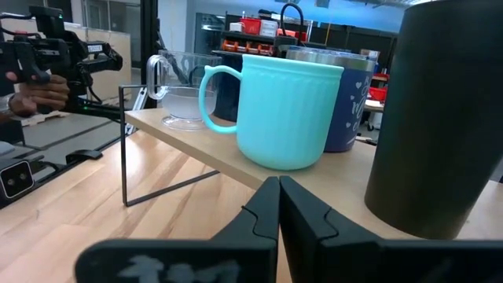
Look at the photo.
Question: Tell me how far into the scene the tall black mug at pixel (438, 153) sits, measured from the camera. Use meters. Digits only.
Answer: 0.141

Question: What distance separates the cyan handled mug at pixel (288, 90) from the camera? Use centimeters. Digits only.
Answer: 18.7

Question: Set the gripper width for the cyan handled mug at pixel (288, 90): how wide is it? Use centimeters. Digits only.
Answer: 11.4

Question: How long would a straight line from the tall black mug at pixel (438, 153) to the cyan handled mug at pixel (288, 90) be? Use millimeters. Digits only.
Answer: 101

